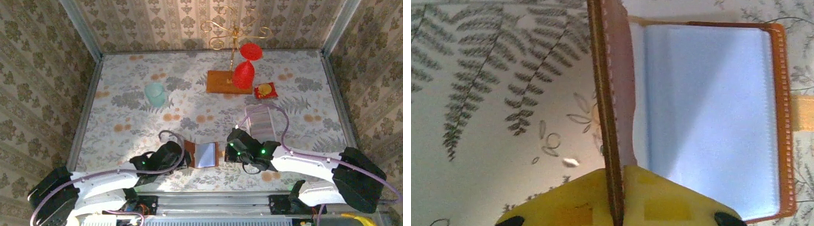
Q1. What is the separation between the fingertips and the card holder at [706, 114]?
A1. roughly 62 mm

